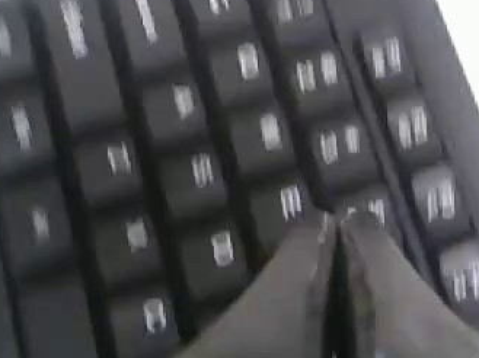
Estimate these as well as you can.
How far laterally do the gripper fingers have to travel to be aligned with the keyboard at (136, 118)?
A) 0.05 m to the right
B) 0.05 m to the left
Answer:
B)
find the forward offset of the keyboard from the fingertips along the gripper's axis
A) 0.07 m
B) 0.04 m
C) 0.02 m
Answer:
A)
